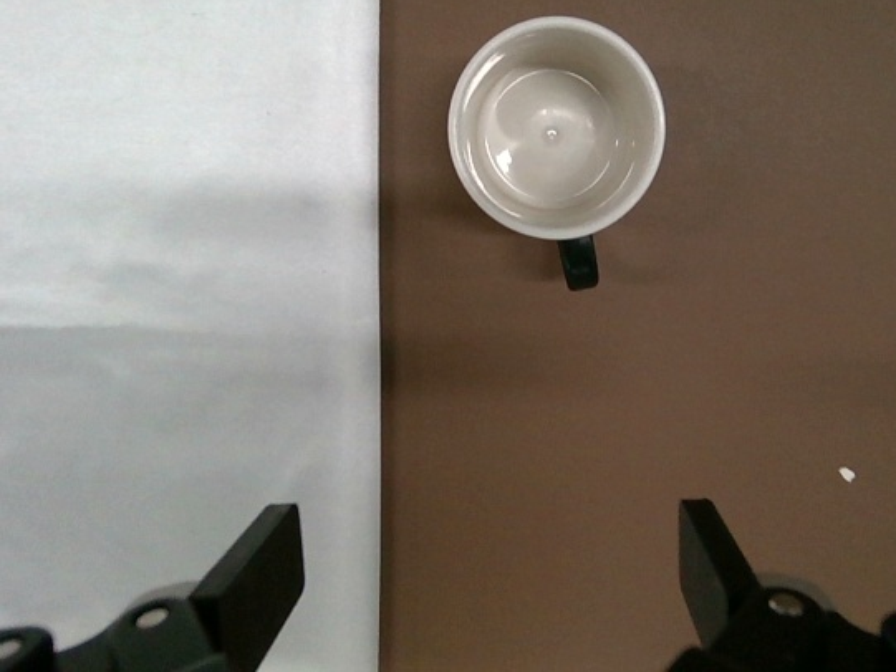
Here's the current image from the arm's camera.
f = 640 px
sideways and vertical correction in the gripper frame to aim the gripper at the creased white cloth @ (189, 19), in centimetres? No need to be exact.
The gripper should go 18 cm left and 18 cm up.

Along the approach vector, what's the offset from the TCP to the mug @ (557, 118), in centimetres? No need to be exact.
21 cm.

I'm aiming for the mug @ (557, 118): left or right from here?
Confirmed: right.

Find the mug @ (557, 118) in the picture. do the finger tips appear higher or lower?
In the picture, the finger tips appear lower than the mug @ (557, 118).

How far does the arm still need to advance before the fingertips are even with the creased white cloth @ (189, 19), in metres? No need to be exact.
Estimated 0.21 m.

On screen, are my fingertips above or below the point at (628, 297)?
In the photo, the fingertips are below the point at (628, 297).

